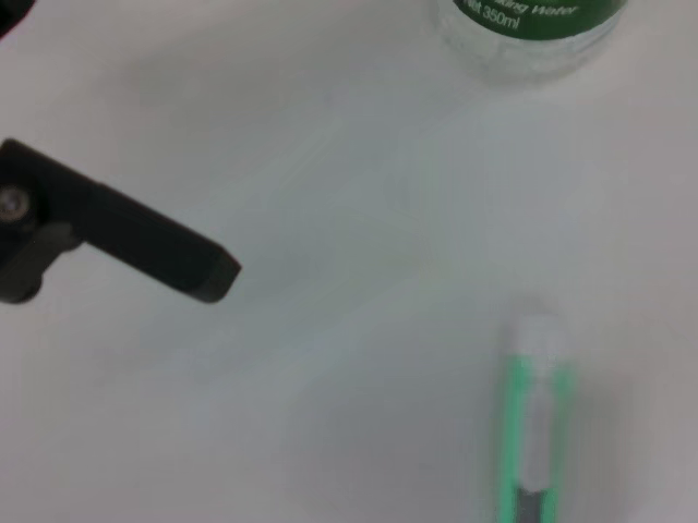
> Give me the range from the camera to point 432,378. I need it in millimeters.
The depth is 194mm.
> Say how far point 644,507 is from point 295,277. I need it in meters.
My estimate is 0.118m.
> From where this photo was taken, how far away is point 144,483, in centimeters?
Somewhere near 19.3cm.
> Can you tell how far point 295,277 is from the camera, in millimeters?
About 203mm.
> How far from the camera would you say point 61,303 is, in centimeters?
Depth: 20.5cm.
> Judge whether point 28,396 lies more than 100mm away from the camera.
yes
